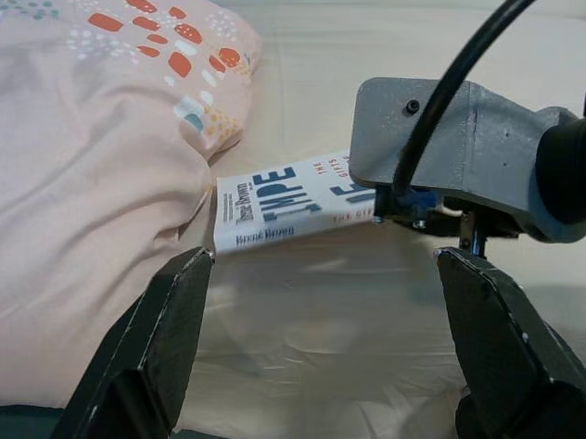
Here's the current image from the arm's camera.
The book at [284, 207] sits 300 millimeters from the camera.
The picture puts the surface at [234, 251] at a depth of 287 millimeters.
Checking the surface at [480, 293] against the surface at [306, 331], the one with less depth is the surface at [480, 293].
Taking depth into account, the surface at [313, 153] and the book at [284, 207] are 123 millimeters apart.
